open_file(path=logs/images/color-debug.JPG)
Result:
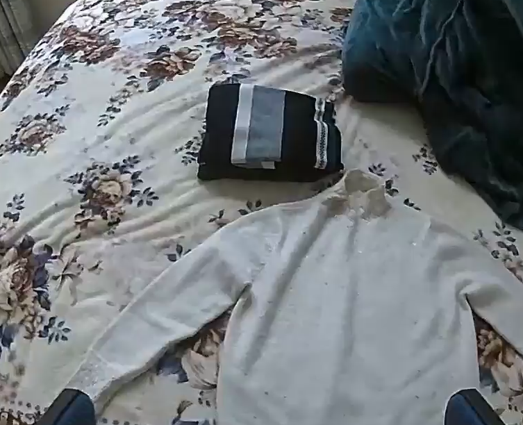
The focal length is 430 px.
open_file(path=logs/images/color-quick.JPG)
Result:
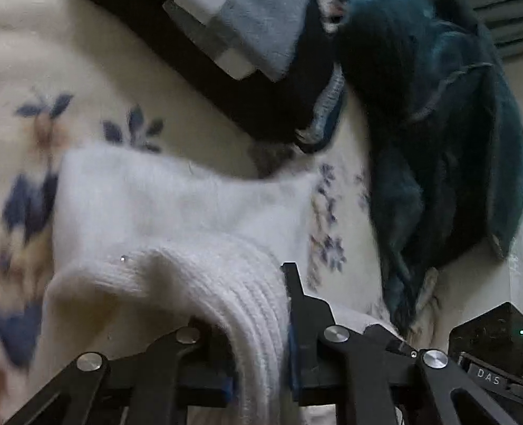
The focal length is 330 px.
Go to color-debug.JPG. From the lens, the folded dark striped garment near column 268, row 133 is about 93 centimeters away.
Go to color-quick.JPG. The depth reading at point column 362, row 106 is 56 centimeters.
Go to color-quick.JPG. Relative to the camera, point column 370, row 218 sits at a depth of 54 centimeters.
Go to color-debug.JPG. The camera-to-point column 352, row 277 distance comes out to 79 centimeters.
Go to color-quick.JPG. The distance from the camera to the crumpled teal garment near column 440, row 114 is 51 centimeters.
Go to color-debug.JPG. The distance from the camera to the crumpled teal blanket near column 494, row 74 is 91 centimeters.
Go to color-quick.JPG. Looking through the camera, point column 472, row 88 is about 56 centimeters away.
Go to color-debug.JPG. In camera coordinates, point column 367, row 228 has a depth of 86 centimeters.
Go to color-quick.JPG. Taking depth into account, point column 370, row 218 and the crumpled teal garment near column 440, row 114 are 24 centimeters apart.
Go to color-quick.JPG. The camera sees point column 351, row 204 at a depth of 48 centimeters.
